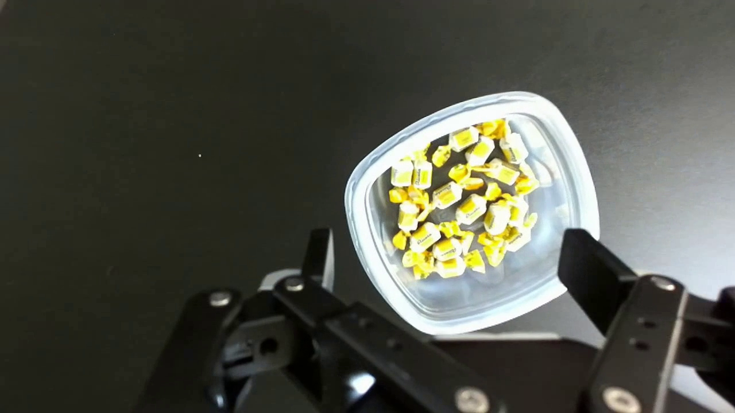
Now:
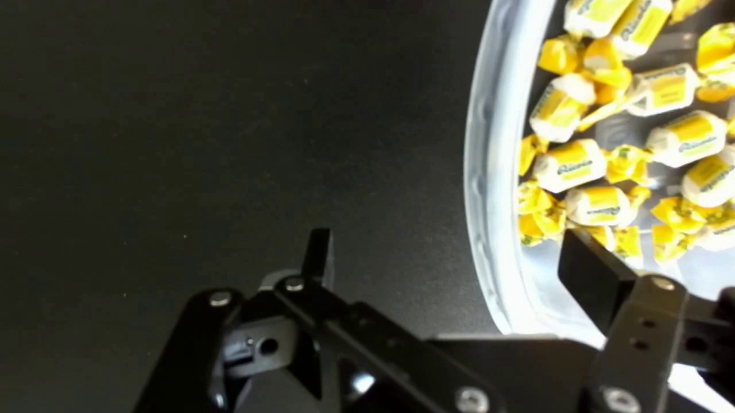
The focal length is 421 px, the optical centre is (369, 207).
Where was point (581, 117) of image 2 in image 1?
[417, 217]
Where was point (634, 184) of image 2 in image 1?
[457, 235]
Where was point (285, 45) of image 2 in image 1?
[275, 228]
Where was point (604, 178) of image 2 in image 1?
[442, 237]
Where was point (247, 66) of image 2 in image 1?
[261, 243]
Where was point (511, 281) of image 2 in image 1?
[403, 305]
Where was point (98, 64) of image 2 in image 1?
[196, 264]
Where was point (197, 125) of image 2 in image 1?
[248, 275]
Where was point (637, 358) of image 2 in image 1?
on the gripper
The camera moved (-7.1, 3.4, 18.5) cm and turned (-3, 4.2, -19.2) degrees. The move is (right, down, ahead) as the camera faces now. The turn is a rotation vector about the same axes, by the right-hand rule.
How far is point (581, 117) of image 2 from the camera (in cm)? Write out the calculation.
Same point in image 1: (417, 217)
Lens distortion: small
Corrected for the turn = (417, 217) rotated by (3, -4.2, 19.2) degrees = (384, 205)
Shift in x = 384 − 581 = -197 px
Pixels from centre = 384 − 369 = 15 px
Depth = (focal length × move right − pixels from centre × move ahead) ÷ shift = (421 × (-7.1) − 15 × 18.5) ÷ (-197) = (-2989.1 − 277.5) ÷ (-197) = -3266.6 ÷ (-197) = 16.6 cm
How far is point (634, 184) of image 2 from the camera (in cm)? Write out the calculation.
Same point in image 1: (457, 235)
Lens distortion: small
Corrected for the turn = (457, 235) rotated by (3, -4.2, 19.2) degrees = (415, 235)
Shift in x = 415 − 634 = -219 px
Pixels from centre = 415 − 369 = 46 px
Depth = (focal length × move right − pixels from centre × move ahead) ÷ shift = (421 × (-7.1) − 46 × 18.5) ÷ (-219) = (-2989.1 − 851) ÷ (-219) = -3840.1 ÷ (-219) = 17.5 cm
